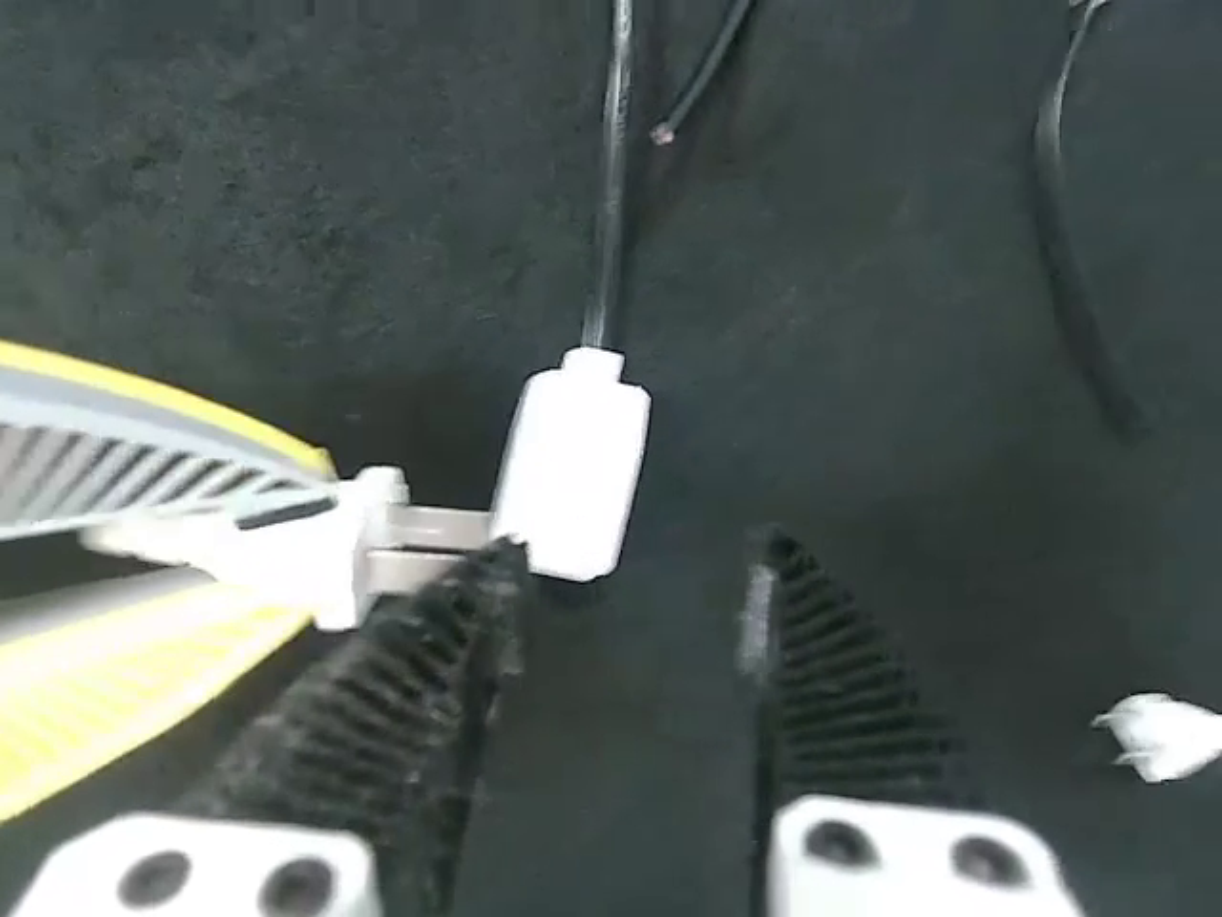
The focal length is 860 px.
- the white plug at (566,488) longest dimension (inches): 2.3
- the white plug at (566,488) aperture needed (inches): 1.3
